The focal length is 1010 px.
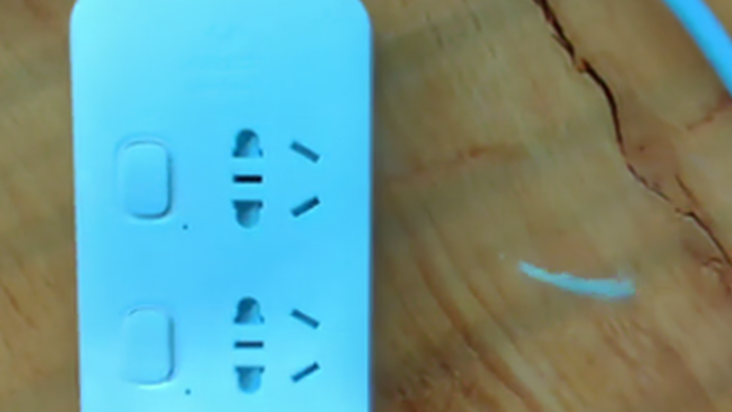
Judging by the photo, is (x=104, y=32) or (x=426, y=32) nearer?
(x=104, y=32)

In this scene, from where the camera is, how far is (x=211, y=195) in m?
0.251

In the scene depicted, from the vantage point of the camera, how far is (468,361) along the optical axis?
0.286m

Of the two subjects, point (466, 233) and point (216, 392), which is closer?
point (216, 392)

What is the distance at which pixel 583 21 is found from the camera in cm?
27.3

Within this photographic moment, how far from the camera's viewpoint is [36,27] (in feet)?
0.904

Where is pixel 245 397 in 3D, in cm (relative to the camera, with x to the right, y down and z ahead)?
(-3.1, 4.9, 25.8)

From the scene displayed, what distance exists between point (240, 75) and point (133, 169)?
0.036m

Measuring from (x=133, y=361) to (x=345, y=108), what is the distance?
0.083 meters

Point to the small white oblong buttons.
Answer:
[148, 184]

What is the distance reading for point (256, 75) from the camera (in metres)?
0.247

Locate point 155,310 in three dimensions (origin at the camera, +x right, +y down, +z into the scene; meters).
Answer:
(-0.053, 0.026, 0.255)

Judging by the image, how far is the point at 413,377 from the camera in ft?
0.940

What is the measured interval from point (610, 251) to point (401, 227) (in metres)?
0.058

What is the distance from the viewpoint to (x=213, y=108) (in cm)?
24.8

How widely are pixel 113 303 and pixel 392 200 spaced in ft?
0.262

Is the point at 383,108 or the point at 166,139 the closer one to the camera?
the point at 166,139

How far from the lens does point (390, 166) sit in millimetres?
279
